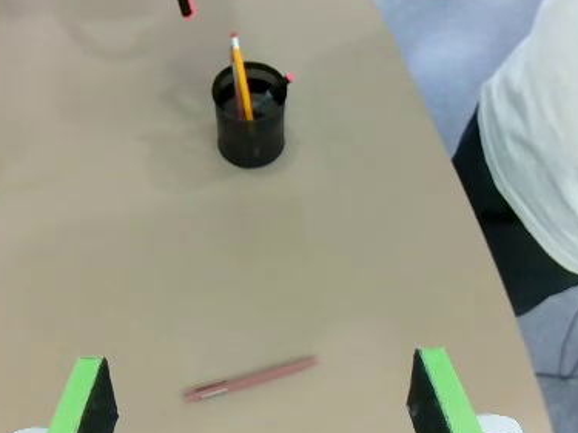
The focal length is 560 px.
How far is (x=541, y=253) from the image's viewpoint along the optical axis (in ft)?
2.570

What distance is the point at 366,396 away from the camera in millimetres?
550

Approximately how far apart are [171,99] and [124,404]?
0.384 m

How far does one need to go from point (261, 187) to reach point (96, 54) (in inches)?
12.47

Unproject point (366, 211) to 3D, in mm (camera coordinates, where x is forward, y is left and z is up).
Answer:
(643, -89, 5)

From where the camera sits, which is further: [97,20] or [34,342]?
[97,20]

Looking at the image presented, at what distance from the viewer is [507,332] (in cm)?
58.6

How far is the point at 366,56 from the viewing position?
0.750 m

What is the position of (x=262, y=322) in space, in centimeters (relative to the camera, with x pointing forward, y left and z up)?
(58.0, 2.7, -11.1)

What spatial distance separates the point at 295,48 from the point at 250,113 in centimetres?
21.1

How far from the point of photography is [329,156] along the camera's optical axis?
26.57 inches

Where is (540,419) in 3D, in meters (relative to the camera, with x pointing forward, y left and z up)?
(0.543, -0.276, -0.221)

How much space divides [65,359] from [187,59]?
0.423m

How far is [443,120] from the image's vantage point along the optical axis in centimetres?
189.9

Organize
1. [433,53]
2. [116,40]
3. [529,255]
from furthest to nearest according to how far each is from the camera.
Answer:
[433,53] > [529,255] > [116,40]

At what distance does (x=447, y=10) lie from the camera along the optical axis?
2.143 meters

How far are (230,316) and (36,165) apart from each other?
31.3 centimetres

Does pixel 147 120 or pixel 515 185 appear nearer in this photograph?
pixel 147 120

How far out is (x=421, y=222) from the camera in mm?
640

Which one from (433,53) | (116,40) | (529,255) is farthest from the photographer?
(433,53)

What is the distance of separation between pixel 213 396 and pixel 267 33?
0.493m

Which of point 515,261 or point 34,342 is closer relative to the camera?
point 34,342

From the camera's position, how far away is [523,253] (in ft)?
2.687
